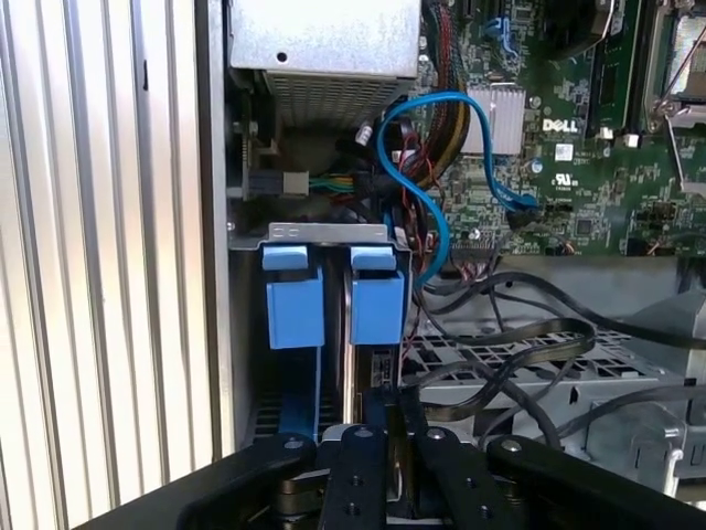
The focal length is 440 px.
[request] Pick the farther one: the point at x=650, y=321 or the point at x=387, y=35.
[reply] point at x=650, y=321
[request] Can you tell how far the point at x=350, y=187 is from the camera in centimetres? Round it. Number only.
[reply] 24
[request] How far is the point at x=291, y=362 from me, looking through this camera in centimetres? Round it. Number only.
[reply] 31
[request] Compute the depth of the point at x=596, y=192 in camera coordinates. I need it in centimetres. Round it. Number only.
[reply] 32
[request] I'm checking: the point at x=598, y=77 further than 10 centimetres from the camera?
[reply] yes
